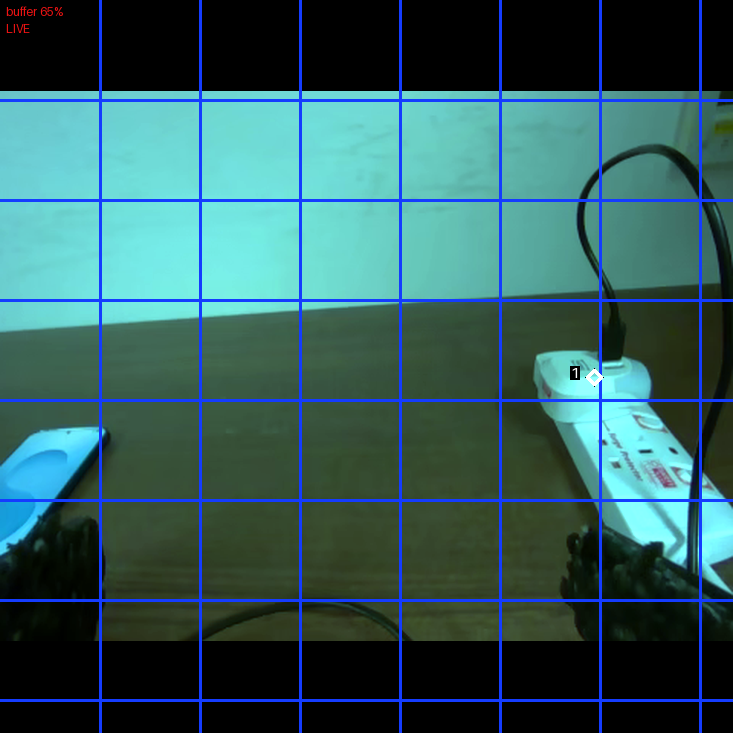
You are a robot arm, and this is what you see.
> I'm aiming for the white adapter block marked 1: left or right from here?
Right.
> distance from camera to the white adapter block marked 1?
Approximately 34.1 cm.
